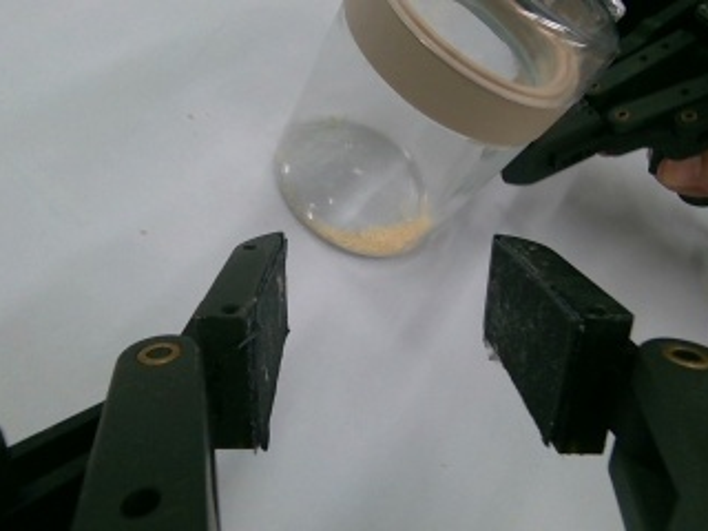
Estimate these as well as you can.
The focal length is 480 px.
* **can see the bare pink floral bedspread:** N
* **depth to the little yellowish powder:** 18.2 centimeters
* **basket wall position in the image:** not in this picture
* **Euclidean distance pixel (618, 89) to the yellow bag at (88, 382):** yellow bag not found
